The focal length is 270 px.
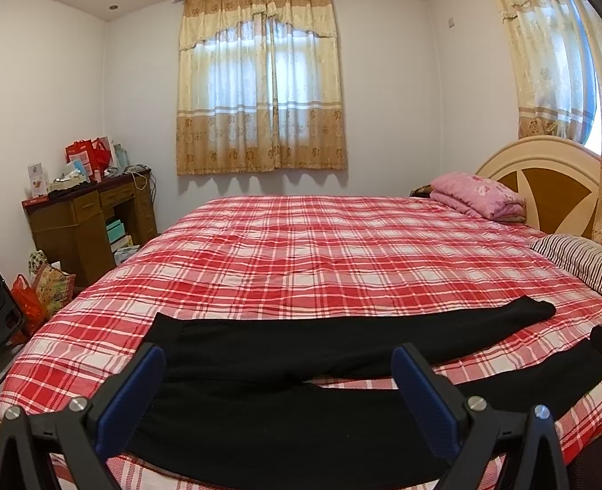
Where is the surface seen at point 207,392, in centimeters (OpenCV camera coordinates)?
(-11.8, 18.8, 29.8)

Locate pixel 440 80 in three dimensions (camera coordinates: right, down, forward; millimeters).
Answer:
(1395, -1617, 2055)

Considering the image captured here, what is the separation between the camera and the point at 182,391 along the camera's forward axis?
0.955ft

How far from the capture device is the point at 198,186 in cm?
240.3

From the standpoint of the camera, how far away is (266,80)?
6.734 feet

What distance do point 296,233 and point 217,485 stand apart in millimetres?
818

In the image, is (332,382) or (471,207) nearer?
(332,382)

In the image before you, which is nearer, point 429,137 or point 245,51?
point 245,51

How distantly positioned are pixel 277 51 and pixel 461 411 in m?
2.62

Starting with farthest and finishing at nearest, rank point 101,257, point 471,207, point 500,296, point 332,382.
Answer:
point 101,257, point 471,207, point 500,296, point 332,382

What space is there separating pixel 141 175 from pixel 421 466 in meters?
2.66

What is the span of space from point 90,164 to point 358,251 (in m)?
2.24

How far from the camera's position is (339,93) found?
6.933ft

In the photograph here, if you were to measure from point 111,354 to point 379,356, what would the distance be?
419 mm

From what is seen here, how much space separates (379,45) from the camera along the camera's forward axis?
1.98m

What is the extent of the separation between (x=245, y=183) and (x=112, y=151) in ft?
4.42

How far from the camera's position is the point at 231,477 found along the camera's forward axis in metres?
0.20

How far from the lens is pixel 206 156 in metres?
2.26

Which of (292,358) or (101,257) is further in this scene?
(101,257)

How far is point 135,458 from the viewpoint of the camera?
0.642 ft

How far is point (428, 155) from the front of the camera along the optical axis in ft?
7.62

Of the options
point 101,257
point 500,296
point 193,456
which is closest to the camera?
point 193,456

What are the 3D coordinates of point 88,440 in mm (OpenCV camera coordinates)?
(-56, 51, 41)
